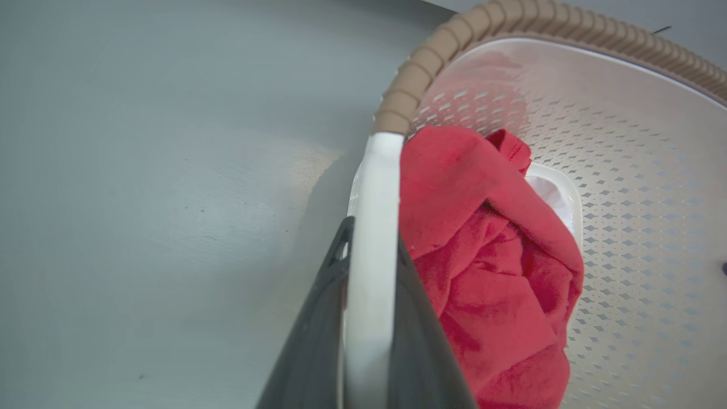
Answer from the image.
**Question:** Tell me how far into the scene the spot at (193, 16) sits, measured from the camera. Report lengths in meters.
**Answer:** approx. 0.202 meters

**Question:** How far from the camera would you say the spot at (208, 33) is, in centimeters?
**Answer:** approx. 20.6 centimeters

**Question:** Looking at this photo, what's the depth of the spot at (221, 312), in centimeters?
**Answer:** approx. 21.2 centimeters

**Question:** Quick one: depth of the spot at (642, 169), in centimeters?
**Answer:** approx. 20.9 centimeters

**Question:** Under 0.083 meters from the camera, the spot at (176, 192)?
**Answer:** nope

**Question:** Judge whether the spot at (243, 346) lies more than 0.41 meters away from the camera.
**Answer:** nope

